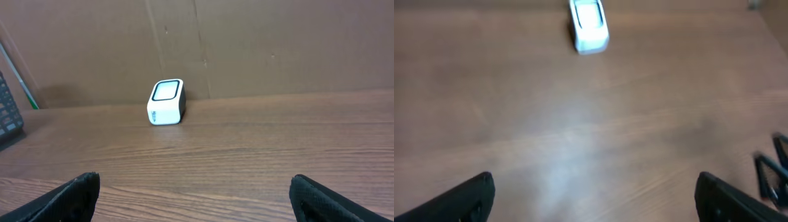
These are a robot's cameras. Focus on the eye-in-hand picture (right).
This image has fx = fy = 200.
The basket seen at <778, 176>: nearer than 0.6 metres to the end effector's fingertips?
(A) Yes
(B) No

(A) Yes

